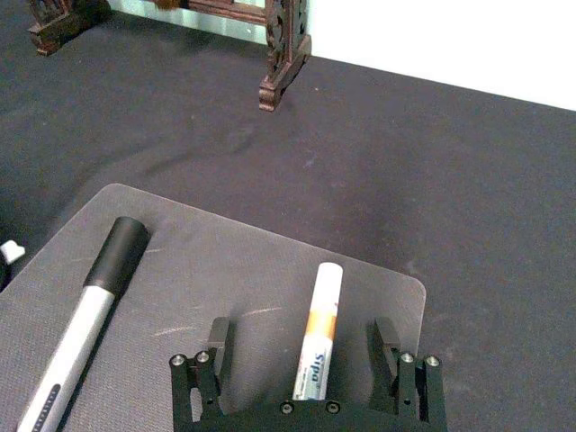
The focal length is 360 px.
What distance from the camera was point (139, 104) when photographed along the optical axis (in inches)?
12.28

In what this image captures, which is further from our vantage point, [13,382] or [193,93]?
[193,93]

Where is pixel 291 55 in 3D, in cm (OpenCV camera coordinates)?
(0.5, -14.2, 31.1)

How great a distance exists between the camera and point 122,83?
0.332 m

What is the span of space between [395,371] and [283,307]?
0.076 m

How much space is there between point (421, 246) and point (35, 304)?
0.230 m

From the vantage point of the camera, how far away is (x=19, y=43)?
373mm

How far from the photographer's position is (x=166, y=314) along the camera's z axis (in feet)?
0.640

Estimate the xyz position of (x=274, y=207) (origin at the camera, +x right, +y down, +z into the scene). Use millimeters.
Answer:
(-8, -6, 242)

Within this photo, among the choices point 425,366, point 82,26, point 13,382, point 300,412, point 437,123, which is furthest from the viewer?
point 82,26

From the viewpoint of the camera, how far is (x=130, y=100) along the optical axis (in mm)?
315

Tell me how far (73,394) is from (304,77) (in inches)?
11.75

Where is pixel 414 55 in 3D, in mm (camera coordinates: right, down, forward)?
(116, -146, 318)

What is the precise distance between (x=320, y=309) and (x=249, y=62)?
26.7 centimetres

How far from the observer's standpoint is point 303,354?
170 millimetres

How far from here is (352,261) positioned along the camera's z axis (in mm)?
216

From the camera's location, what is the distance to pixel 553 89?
29.2cm

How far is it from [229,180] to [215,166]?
0.70 inches

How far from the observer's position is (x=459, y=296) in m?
0.203

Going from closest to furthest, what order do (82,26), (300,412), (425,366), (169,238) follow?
(300,412) → (425,366) → (169,238) → (82,26)

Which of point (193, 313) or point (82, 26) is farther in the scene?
point (82, 26)

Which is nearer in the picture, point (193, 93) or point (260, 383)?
point (260, 383)

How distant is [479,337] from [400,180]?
115 mm
